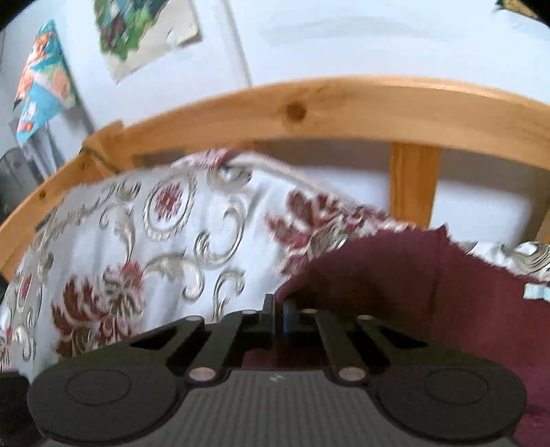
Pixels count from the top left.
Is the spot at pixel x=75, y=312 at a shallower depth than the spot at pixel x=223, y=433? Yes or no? no
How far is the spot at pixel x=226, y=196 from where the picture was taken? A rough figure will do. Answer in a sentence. Seen from the camera, the spot at pixel x=226, y=196 lies at a depth of 27 cm.
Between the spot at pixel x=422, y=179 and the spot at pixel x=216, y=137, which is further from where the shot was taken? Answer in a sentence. Between the spot at pixel x=422, y=179 and the spot at pixel x=216, y=137, the one that lies farther from the camera is the spot at pixel x=216, y=137.
